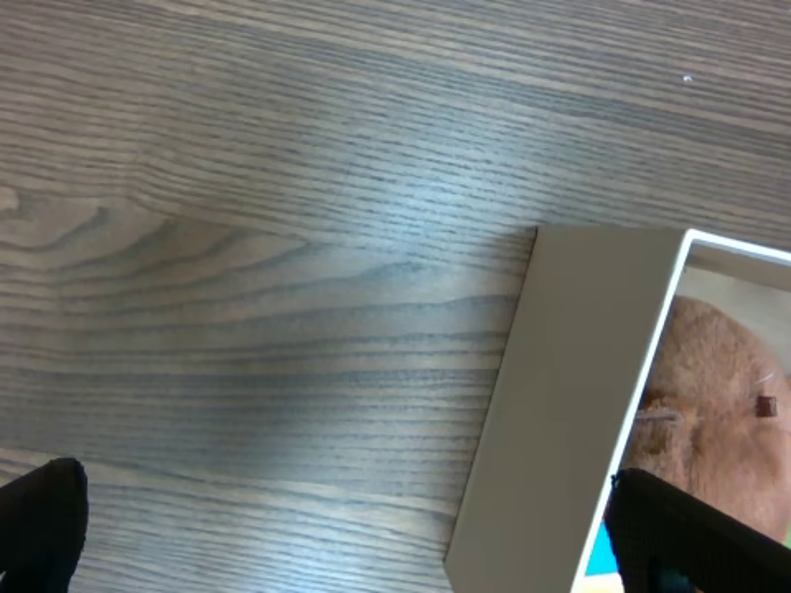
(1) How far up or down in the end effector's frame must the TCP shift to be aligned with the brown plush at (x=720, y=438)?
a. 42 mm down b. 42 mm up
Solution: a
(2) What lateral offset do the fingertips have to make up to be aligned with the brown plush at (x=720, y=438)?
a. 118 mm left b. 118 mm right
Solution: b
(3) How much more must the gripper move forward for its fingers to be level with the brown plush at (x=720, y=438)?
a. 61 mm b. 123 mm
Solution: a
